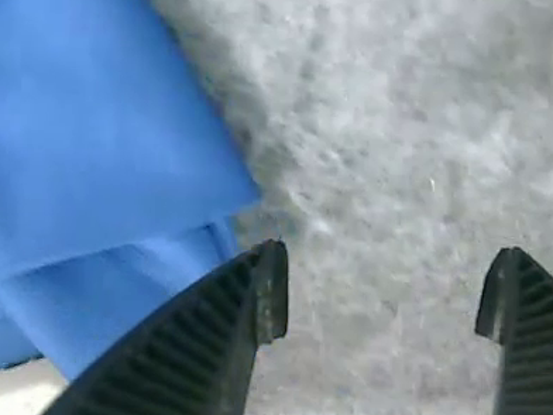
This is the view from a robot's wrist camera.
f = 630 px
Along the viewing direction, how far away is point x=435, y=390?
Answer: 22.4 cm.
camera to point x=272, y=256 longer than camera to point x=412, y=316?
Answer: No.
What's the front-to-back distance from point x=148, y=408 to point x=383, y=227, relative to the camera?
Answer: 9.2 cm.
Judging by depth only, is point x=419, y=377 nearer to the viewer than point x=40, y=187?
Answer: No.
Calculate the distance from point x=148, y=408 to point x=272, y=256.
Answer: 4.4 cm.
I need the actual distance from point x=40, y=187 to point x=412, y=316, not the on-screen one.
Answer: 11.6 cm.
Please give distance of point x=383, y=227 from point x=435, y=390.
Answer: 7.5 cm.
